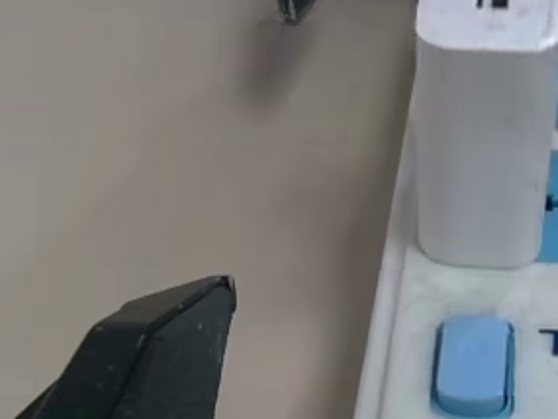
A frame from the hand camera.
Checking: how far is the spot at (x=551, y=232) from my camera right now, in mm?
I'd estimate 138 mm.
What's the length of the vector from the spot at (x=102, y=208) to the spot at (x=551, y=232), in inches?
That's roughly 4.7 in.
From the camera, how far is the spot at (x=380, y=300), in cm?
It's 13.5 cm away.
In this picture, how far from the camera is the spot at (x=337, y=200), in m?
About 0.197 m from the camera.
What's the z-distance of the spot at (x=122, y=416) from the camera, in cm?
About 7.2 cm from the camera.
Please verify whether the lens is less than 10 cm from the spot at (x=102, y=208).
no
